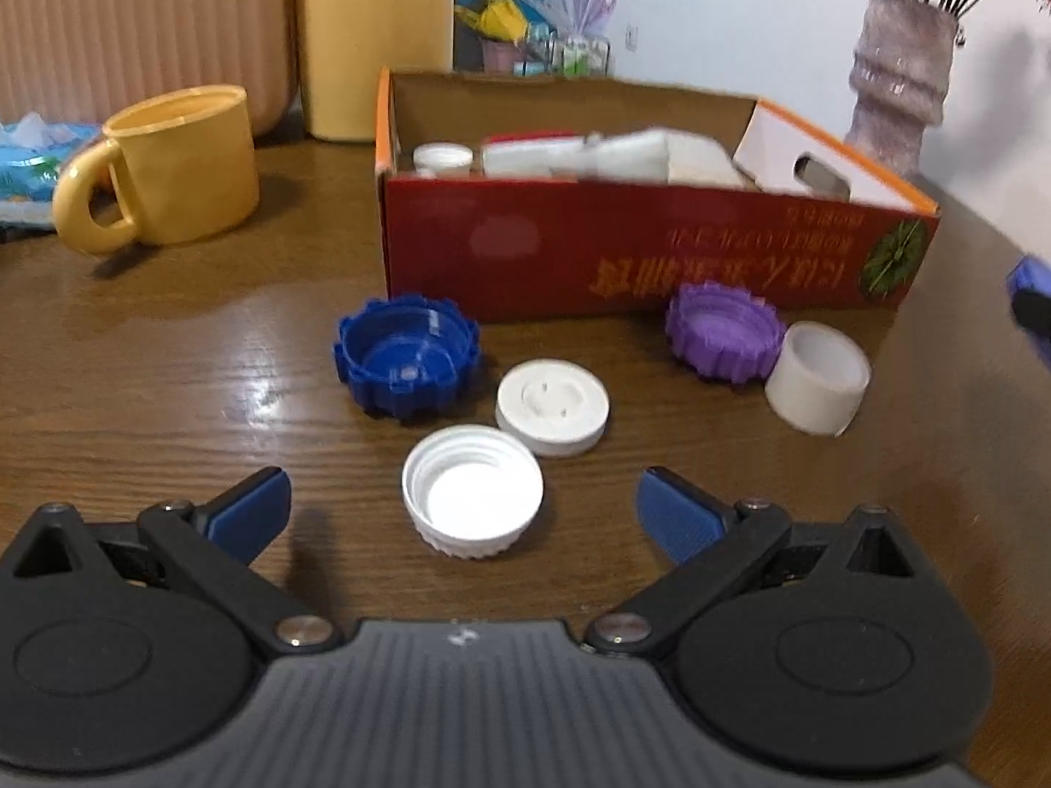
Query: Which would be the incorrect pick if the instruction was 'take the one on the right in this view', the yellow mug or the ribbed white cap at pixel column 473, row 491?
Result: the yellow mug
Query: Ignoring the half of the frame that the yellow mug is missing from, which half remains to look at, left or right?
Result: left
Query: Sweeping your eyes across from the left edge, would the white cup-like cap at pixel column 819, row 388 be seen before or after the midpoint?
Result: after
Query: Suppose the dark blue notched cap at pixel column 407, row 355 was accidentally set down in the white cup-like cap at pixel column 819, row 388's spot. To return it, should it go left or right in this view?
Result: left
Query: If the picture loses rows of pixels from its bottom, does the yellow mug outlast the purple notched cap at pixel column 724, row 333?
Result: yes
